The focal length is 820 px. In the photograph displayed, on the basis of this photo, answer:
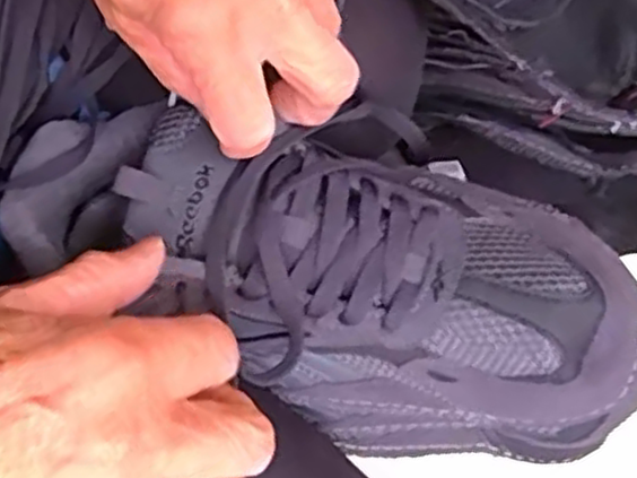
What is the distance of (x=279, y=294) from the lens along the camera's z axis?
293mm

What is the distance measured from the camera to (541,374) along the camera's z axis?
300mm

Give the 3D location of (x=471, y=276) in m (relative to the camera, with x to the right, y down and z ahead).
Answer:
(0.055, 0.013, 0.302)

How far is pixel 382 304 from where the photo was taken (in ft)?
0.994

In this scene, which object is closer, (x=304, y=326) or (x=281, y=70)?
(x=281, y=70)

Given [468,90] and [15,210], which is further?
[468,90]

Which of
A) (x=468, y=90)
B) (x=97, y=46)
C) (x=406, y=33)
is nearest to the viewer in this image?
(x=97, y=46)

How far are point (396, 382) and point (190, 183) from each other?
0.114 m

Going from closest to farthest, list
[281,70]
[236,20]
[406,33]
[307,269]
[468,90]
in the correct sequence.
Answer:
[236,20] < [281,70] < [307,269] < [406,33] < [468,90]

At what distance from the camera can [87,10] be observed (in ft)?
1.077

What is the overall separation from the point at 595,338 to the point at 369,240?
88mm

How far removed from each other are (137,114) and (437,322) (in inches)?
6.25

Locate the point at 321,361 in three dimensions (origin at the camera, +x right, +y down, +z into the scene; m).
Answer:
(0.001, 0.048, 0.324)

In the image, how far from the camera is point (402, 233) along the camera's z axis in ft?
1.008

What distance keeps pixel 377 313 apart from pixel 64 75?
165 mm

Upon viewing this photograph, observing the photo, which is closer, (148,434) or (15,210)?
(148,434)

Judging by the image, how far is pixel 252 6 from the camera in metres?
0.247

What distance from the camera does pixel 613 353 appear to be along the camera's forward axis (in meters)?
0.306

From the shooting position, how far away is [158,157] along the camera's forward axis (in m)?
0.306

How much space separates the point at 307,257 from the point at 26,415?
123 mm

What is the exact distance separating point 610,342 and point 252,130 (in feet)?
0.494

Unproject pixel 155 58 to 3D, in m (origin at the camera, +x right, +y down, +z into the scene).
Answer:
(-0.057, -0.063, 0.283)

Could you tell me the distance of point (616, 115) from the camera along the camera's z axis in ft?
1.192
